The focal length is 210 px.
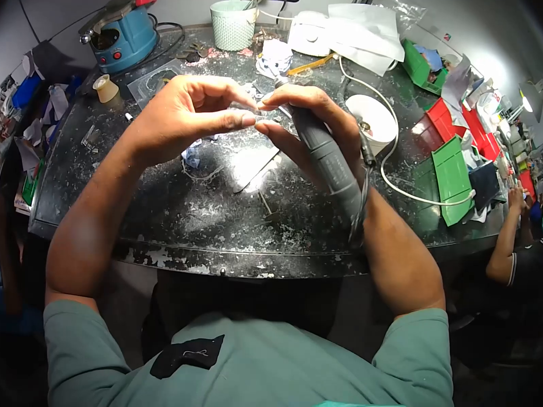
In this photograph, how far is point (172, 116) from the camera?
5.81 inches

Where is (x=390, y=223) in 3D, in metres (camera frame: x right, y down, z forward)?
(0.142, 0.024, 0.219)

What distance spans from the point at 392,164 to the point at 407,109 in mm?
201

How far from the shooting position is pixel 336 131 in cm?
16.8

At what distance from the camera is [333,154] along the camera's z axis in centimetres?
16.5

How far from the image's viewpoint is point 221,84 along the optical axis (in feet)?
0.54

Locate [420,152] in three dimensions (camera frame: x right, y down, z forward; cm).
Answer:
(32.0, -10.5, 35.1)

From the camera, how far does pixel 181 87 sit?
0.490 feet

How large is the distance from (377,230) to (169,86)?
10.32 inches

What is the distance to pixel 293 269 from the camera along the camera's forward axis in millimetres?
263

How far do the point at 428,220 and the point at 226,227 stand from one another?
359mm

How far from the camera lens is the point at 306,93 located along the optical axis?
14.7 cm

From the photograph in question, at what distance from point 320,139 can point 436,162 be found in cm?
37.1

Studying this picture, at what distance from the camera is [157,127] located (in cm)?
14.6

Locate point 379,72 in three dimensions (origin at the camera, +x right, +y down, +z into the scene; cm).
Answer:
(27.1, -32.0, 38.8)

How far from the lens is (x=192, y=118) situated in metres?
0.15

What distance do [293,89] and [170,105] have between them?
10.3cm
